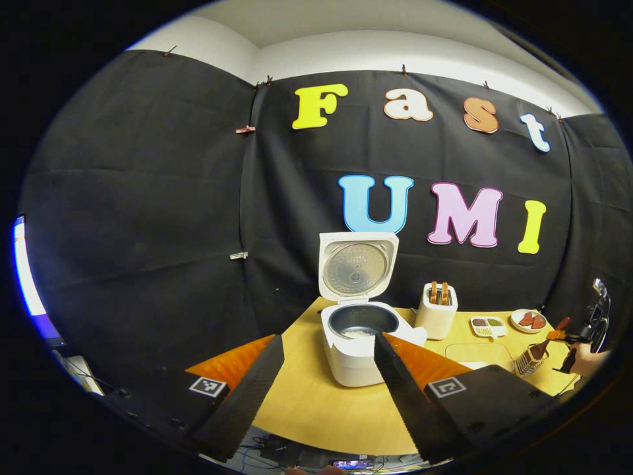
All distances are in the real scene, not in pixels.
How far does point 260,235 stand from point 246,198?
0.232 metres

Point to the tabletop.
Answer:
(312, 402)

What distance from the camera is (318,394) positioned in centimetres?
39.3

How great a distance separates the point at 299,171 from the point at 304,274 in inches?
23.17

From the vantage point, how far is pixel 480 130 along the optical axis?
0.644 metres

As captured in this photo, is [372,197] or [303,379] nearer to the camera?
[303,379]

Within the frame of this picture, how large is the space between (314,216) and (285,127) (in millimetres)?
550

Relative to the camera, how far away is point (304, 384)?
0.431m

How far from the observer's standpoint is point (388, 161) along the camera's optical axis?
844 millimetres

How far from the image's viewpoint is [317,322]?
30.49 inches

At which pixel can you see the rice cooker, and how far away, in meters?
[358,343], 0.406 meters

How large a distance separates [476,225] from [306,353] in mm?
915

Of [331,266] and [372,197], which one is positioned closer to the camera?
[331,266]

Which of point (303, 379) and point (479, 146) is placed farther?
point (479, 146)

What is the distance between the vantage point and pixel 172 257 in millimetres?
690

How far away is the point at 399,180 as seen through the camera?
0.844 m

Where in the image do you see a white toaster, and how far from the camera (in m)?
(436, 309), 0.576 m

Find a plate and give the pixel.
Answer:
(528, 320)

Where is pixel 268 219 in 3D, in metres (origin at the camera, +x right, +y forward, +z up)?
(-0.245, 1.053, 0.105)

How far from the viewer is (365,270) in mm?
633

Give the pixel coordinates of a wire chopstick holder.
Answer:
(525,361)

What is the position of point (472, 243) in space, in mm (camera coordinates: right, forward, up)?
(707, 767, -26)
